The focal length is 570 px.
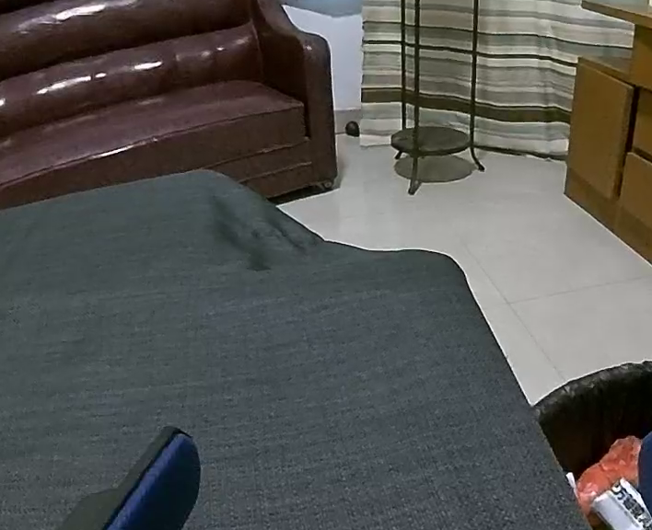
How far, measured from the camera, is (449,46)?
6.398ft

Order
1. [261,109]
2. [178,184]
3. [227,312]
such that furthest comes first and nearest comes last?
[261,109]
[178,184]
[227,312]

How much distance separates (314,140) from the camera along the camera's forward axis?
1.834m

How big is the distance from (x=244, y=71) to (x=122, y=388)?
6.284 feet

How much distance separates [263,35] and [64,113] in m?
0.775

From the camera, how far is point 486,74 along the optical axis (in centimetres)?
196.7

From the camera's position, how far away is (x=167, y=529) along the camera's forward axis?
3.60 inches

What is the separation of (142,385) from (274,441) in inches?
3.50

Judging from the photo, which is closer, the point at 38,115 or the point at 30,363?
the point at 30,363

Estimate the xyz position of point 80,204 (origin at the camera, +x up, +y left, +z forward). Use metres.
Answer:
(0.064, 0.262, 0.561)

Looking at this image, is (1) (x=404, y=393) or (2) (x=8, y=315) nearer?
(1) (x=404, y=393)

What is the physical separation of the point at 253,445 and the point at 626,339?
112.9 cm

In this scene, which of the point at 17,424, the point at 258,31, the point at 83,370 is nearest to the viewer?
the point at 17,424

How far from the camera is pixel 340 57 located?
2278mm

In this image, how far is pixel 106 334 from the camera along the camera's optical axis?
1.109 ft

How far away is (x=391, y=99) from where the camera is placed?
220.1 centimetres

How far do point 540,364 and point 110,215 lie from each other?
2.988 ft

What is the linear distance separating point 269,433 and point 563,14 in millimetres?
1974

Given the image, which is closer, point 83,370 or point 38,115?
point 83,370

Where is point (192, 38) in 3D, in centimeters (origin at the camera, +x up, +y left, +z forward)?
(85.9, 53.6, 201.9)

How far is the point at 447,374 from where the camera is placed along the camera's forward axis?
11.12 inches

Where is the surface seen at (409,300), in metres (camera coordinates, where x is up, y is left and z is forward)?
(-0.021, -0.050, 0.340)

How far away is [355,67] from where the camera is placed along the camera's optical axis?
2305mm
